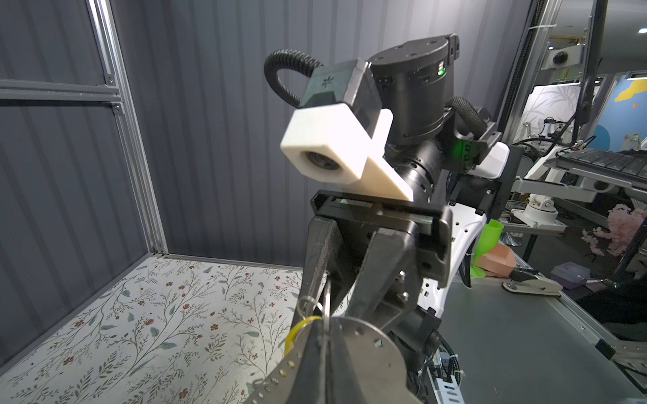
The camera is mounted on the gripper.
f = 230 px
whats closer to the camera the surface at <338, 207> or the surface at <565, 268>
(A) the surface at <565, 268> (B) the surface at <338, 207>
B
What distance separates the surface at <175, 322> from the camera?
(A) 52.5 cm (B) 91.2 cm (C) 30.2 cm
A
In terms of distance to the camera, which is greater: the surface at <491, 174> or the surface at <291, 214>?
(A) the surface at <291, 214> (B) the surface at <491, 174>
A
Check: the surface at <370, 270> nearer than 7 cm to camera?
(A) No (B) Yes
A
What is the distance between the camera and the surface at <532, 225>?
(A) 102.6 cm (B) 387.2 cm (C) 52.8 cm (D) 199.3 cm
A
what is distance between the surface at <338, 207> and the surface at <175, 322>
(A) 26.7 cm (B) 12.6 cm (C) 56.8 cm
C
